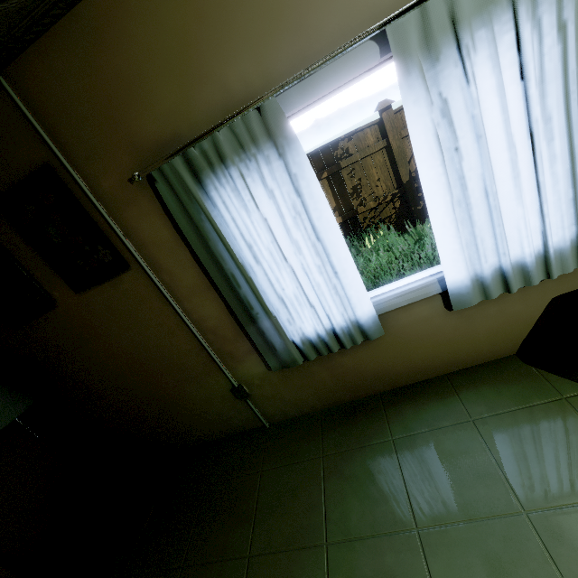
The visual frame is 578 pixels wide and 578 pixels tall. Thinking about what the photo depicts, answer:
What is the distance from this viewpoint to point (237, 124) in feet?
4.68

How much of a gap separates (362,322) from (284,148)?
3.78 feet

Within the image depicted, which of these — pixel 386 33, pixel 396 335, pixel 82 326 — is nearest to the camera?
pixel 386 33

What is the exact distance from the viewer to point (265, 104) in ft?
4.51

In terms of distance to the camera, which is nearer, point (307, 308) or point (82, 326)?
point (307, 308)

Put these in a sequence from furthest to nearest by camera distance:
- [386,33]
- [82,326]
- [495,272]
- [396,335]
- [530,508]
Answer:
[82,326] → [396,335] → [495,272] → [530,508] → [386,33]

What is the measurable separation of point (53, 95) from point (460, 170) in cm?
209

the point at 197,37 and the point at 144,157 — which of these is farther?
the point at 144,157

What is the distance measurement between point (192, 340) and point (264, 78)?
1688 mm

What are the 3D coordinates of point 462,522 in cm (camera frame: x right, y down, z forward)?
(85, 115, 142)

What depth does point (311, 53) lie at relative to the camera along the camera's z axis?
132cm

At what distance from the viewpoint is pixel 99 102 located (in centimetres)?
147

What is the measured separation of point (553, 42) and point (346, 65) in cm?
85

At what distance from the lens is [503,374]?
194cm

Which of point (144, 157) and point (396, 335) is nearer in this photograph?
point (144, 157)

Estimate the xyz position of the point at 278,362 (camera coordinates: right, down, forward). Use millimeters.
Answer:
(-76, 541, 2125)

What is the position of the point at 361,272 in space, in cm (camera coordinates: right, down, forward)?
(127, -29, 503)

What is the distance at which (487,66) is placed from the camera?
1.27 m

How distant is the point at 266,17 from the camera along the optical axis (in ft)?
4.18

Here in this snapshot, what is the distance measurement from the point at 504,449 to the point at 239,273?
1795mm

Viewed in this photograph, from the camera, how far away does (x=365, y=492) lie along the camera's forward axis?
1.73 m

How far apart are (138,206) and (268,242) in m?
0.80

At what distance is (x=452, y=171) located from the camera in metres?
1.47
